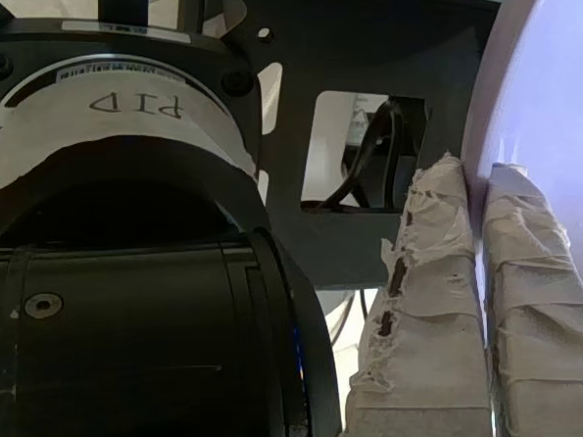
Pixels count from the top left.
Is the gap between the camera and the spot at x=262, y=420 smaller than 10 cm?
Nope
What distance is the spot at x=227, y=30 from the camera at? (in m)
Approx. 0.286 m
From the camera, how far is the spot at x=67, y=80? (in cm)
Approx. 24.1 cm
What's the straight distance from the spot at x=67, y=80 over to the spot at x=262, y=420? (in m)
Approx. 0.153 m
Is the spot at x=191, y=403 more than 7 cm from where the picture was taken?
Yep
